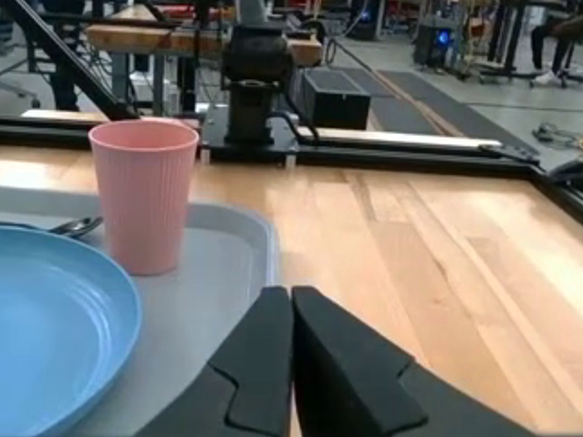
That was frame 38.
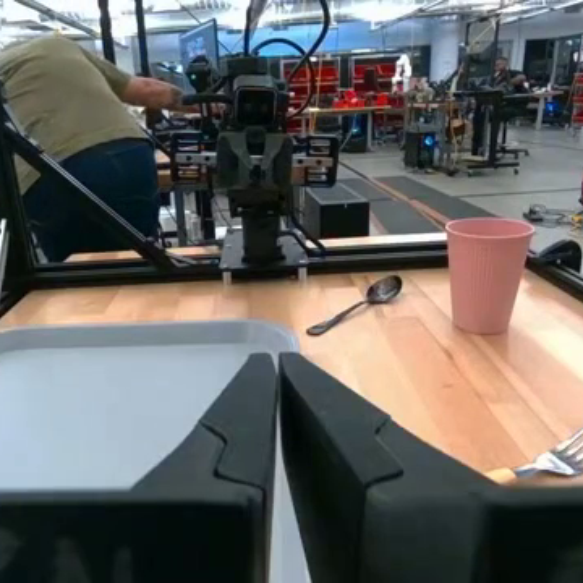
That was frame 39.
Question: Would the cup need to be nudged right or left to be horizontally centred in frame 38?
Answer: right

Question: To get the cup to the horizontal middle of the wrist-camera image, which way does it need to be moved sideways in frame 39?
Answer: left

